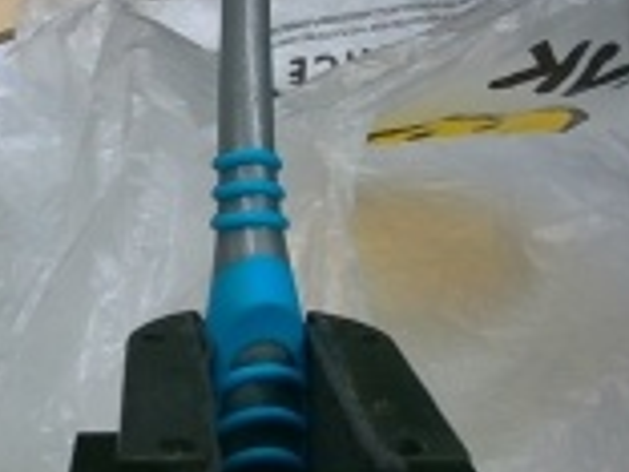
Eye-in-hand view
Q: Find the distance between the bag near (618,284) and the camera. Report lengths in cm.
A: 40.5 cm
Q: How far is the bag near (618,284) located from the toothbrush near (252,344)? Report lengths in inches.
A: 12.9 in
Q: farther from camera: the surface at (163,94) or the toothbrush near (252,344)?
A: The surface at (163,94)
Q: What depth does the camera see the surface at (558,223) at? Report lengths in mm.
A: 427 mm
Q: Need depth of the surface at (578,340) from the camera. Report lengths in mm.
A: 371 mm
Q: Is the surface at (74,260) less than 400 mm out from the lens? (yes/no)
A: Yes
